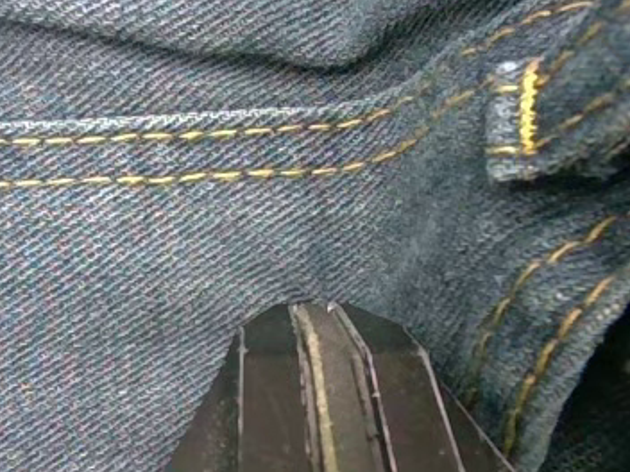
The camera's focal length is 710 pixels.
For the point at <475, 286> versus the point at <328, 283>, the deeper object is the point at <328, 283>.
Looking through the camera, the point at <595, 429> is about 75 millimetres away.
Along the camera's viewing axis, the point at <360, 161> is 99 millimetres out.
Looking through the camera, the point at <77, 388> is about 92 millimetres away.
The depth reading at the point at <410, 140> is 95 millimetres.
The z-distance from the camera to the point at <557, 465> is 76 millimetres.
